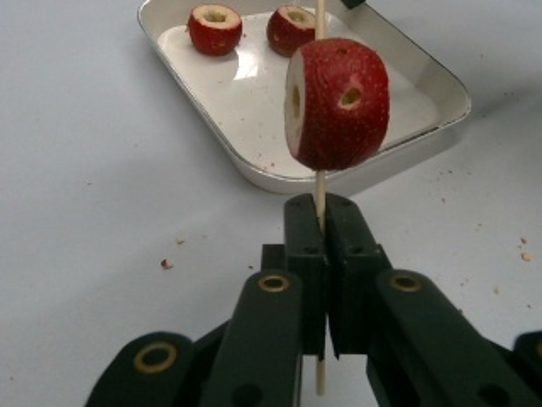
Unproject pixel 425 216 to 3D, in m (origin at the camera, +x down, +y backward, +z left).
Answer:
(0.006, -0.172, -0.073)

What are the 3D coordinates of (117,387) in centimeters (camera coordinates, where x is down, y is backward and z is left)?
(2.4, -4.9, 2.0)

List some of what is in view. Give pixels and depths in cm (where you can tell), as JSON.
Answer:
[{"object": "tray", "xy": [392, 148], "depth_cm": 17.2}, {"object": "skewer", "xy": [320, 182]}]

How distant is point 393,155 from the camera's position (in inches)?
7.55

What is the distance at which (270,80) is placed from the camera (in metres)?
0.205

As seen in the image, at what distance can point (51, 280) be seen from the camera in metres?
0.126

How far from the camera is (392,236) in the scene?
0.161 metres

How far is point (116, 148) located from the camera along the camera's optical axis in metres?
0.163

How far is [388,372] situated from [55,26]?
0.237 metres

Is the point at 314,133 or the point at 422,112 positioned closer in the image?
the point at 314,133

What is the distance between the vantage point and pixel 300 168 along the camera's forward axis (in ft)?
0.562

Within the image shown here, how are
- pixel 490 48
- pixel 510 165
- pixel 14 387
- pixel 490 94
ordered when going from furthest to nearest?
pixel 490 48
pixel 490 94
pixel 510 165
pixel 14 387

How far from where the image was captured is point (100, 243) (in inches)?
5.38

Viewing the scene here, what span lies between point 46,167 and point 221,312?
94 mm

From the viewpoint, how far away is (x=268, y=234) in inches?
5.95

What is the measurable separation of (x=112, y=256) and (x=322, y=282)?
3.57 inches

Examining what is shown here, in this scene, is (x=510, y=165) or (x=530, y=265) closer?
(x=530, y=265)

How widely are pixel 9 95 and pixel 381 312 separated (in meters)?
0.189
